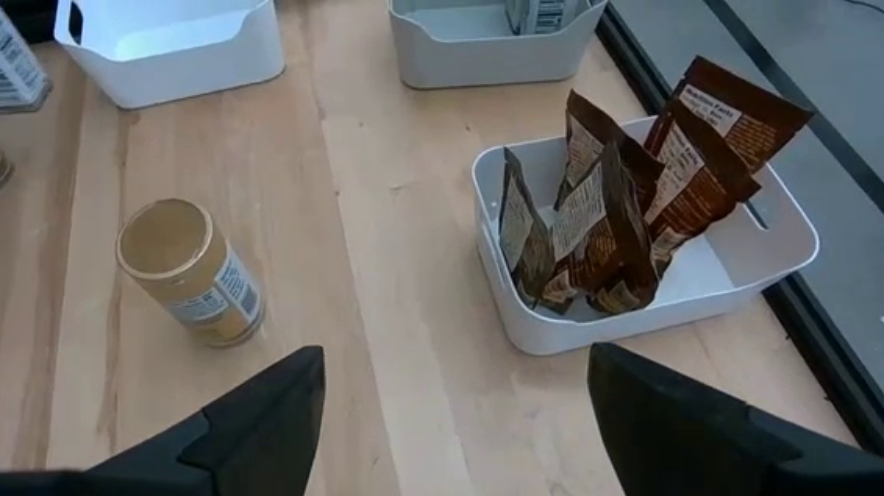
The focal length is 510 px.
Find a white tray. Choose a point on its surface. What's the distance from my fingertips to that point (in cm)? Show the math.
Where the fingertips would meet: at (456, 366), depth ≈ 10.9 cm
White tray: at (461, 50), depth ≈ 44.7 cm
Forward = object depth - fingertip depth = 44.7 - 10.9 = 33.8 cm
Right of the fingertips ≈ 3.8 cm
Down from the fingertips ≈ -22.3 cm
Straight-line distance = √(forward² + right² + down²) = √(33.8² + 3.8² + (-22.3)²) = 40.7 cm
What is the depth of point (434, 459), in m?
0.335
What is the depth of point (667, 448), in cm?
7.6
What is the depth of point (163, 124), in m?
0.496
